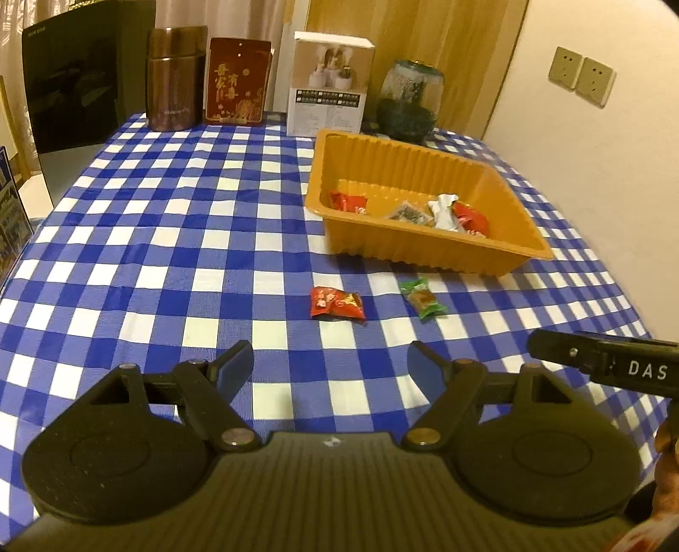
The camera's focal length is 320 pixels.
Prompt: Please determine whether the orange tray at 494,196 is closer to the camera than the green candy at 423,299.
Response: nope

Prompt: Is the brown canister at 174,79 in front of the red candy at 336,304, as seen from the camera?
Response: nope

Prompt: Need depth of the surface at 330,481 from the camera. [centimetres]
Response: 4.8

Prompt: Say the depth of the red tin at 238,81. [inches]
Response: 18.1

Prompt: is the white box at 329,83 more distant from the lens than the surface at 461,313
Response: yep

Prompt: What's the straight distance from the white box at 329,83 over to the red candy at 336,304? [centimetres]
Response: 39.3

